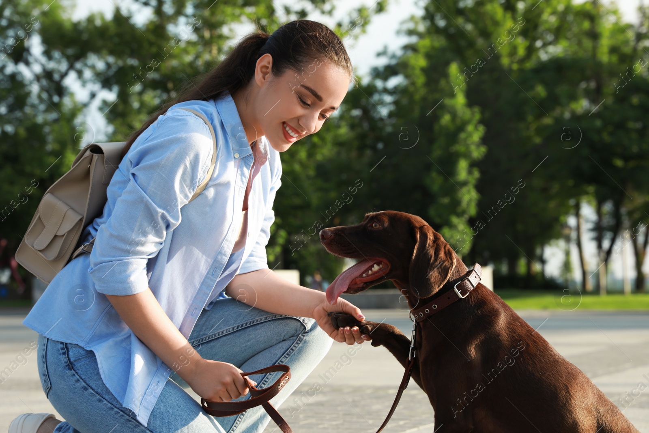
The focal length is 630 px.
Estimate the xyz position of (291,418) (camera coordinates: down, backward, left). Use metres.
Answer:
(1.50, -4.68, 0.25)

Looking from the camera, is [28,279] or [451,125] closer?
[451,125]

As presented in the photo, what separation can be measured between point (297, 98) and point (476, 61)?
104 feet

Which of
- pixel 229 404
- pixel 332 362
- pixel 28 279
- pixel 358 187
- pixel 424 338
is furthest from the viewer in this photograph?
pixel 28 279

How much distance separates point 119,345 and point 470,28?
1429 inches

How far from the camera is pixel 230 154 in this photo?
2.53 metres

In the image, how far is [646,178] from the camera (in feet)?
99.9

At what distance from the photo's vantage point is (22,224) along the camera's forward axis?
106 ft

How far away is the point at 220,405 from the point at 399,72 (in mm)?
31890

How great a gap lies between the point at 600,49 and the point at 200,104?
35653mm

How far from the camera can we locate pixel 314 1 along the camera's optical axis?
2289 cm

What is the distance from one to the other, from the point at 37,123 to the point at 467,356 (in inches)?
1196

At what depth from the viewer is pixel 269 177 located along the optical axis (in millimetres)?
2979

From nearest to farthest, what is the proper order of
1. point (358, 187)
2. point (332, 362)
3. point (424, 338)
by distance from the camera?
point (424, 338)
point (332, 362)
point (358, 187)

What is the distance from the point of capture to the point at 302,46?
2.48 m

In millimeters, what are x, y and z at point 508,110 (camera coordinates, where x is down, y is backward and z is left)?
(-5504, -32906, -9579)

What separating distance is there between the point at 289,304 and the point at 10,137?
30.9m

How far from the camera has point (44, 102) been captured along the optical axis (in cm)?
3081

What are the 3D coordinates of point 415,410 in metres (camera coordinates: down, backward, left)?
(1.53, -4.97, -0.72)

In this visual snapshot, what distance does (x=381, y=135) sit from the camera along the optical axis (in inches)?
1297

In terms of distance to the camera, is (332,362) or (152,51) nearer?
(332,362)

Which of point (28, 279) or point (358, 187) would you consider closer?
point (358, 187)

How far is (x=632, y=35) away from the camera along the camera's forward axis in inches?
1300
